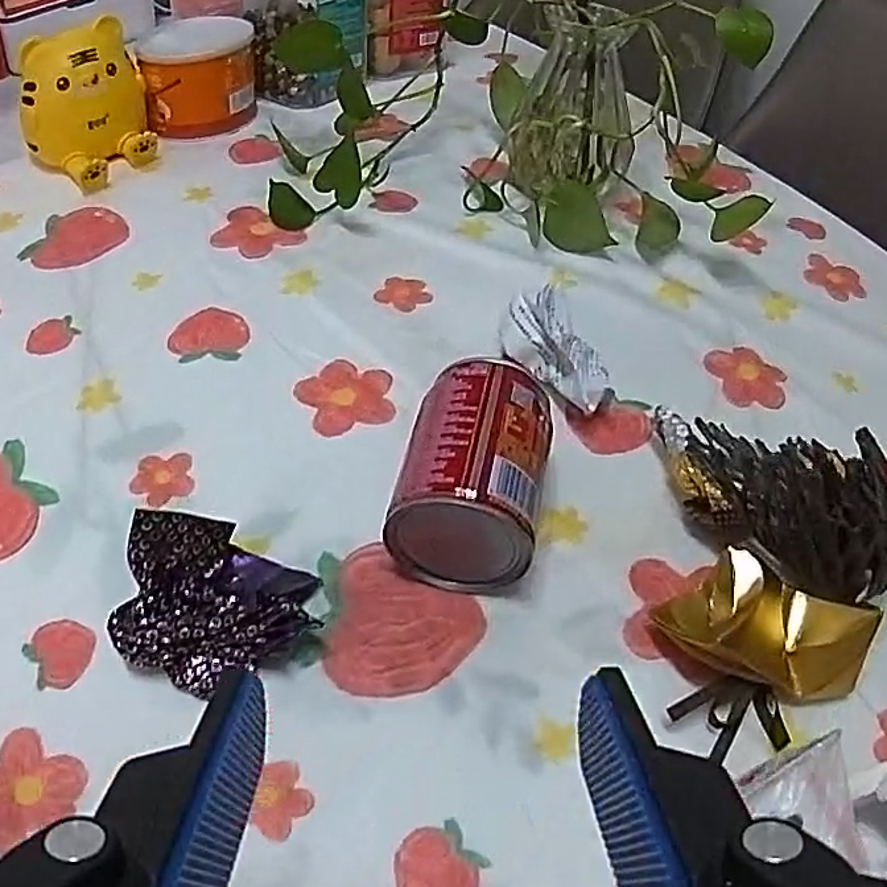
(1) Cutting the print down the middle and keeping only the right piece, would you still have most of the gold wrapper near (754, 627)?
Solution: yes
(2) If the robot shifts sideways to the camera's right, does it go away from or toward the gold wrapper?
Solution: toward
